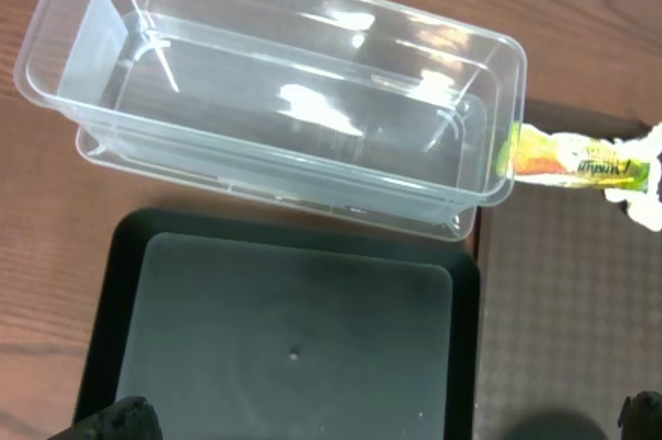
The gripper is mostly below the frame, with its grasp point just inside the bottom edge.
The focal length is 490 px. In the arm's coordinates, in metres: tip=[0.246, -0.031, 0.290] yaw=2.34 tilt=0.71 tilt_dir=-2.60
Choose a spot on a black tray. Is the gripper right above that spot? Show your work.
Black tray: at (290, 332)
Spot straight below the gripper: (310, 376)
Gap right in the picture ≈ -0.018 m
Gap up in the picture ≈ 0.034 m
Picture right, in the arm's axes = (cos(yaw), sin(yaw)) = (cos(2.34), sin(2.34)) = (-0.696, 0.718)
Picture up, in the arm's axes = (-sin(yaw), cos(yaw)) = (-0.718, -0.696)
Move = gap right × picture right + gap up × picture up = -0.018 × (-0.696, 0.718) + 0.034 × (-0.718, -0.696) = (-0.012, -0.037) m
Goal = tip + move = (0.246, -0.031) + (-0.012, -0.037) = (0.234, -0.068) m
Length of the move = √((-0.012)² + (-0.037)²) = 0.039 m
Lined up (within 0.02 m)? 0.039 ≥ 0.02, so no
